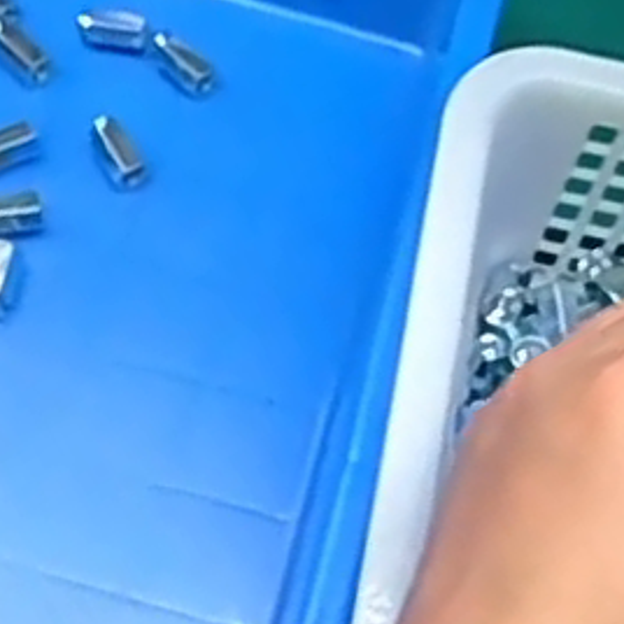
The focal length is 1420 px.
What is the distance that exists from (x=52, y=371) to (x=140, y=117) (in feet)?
0.29

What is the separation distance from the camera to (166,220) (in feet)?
1.41

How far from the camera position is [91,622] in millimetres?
378

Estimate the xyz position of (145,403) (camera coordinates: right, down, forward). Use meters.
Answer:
(-0.048, 0.026, 0.406)

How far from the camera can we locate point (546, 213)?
410 mm

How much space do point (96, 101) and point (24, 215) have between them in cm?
4.6

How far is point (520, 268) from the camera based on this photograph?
0.42 m

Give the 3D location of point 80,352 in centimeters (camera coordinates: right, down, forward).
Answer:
(-6.7, 1.2, 40.9)

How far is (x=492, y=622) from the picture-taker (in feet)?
0.80

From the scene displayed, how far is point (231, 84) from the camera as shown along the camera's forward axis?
0.45 m

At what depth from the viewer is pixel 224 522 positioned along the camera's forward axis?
1.290 ft

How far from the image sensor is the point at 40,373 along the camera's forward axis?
0.41m

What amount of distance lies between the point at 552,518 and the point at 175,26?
26.1 cm

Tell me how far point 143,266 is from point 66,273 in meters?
0.02

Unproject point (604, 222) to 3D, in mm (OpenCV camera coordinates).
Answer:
(83, -25, 408)

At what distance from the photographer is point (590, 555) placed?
23.7 cm
